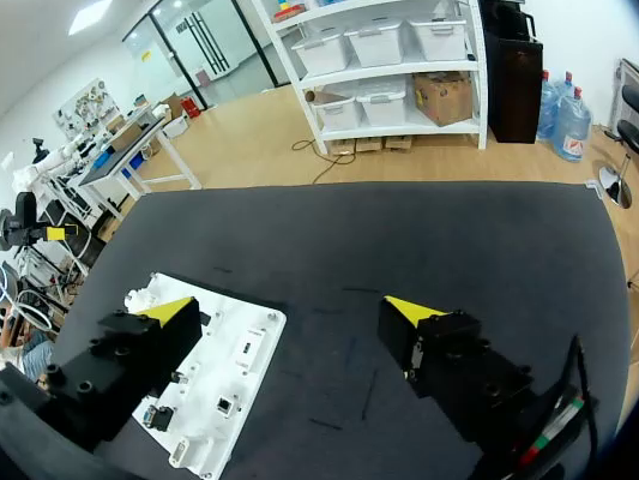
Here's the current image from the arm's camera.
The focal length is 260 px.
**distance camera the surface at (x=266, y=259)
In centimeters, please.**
36.2 centimeters.

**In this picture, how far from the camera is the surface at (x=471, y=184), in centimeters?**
31.5 centimeters.

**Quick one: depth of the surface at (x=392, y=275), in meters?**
0.286 meters.

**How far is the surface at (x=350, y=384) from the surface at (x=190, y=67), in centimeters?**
398.3 centimeters.

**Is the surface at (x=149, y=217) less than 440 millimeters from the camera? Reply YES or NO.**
NO.

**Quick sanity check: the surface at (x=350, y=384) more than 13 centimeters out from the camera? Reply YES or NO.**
YES.

